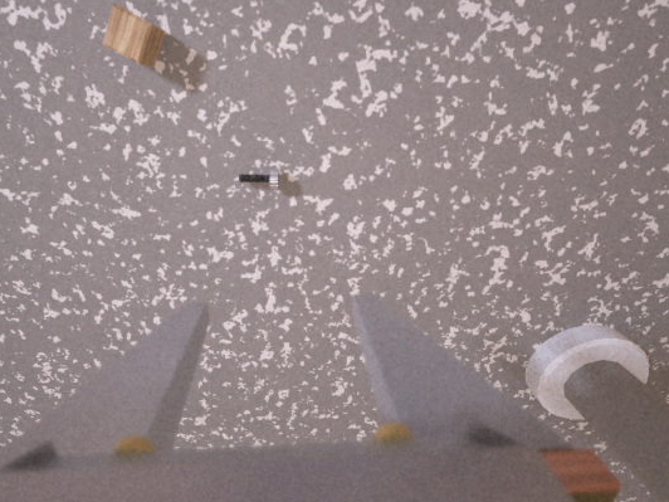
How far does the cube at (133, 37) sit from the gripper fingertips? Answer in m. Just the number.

0.18

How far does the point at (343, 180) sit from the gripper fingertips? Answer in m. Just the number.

0.15

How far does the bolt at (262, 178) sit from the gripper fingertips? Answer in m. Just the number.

0.14

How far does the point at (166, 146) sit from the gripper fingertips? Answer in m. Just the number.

0.18

